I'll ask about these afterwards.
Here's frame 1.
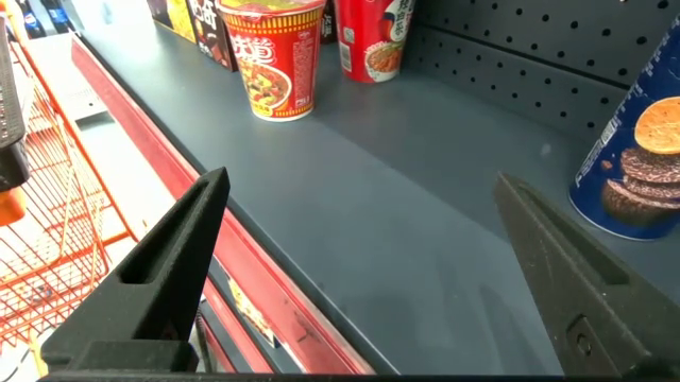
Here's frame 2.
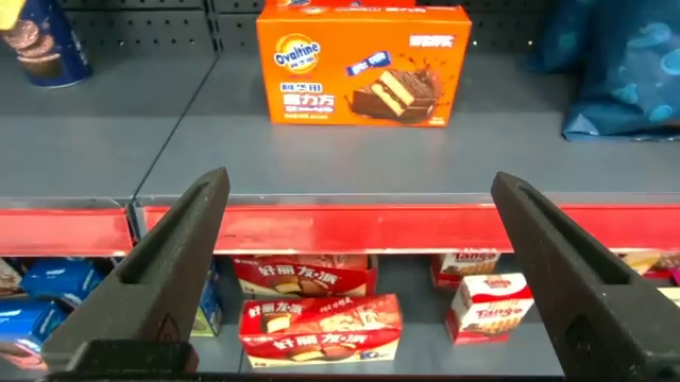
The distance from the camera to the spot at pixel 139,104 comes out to 38.5 centimetres.
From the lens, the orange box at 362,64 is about 32.8 centimetres away.
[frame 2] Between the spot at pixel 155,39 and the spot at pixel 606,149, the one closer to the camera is the spot at pixel 606,149.
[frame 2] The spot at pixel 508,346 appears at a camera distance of 56.8 centimetres.
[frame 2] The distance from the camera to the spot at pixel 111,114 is 37.1 centimetres.
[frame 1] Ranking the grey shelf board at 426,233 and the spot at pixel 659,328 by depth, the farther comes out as the grey shelf board at 426,233.
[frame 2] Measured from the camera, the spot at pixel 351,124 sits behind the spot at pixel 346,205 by 8.7 centimetres.
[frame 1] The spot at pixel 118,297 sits 7.2 centimetres from the camera.
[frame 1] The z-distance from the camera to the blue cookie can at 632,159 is 22.3 centimetres.
